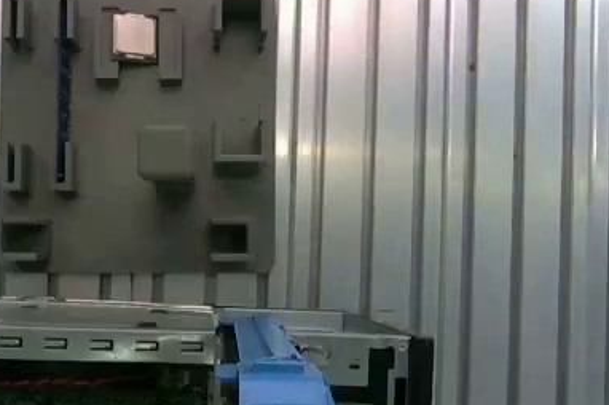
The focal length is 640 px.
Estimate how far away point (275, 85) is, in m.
0.487
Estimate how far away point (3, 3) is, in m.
0.456
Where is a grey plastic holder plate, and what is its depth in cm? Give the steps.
Position in the image: (198, 59)
Edge pixels: (0, 128), (272, 131)
Span in the image = √((272 − 0)² + (131 − 128)²) = 272 px
True span ≈ 20.6 cm
Distance from the camera = focal length × true span ÷ span in the image = 640 × 20.6 ÷ 272 = 48.5 cm
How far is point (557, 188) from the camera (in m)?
0.500
